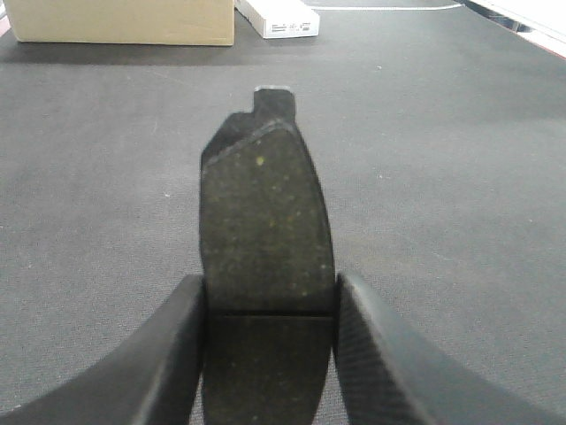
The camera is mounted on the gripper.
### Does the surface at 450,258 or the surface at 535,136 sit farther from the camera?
the surface at 535,136

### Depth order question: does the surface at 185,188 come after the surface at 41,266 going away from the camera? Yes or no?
yes

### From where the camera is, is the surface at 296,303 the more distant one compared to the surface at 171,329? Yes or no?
yes

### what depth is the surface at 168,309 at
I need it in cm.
10 centimeters

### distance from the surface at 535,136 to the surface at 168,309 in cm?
76 centimeters

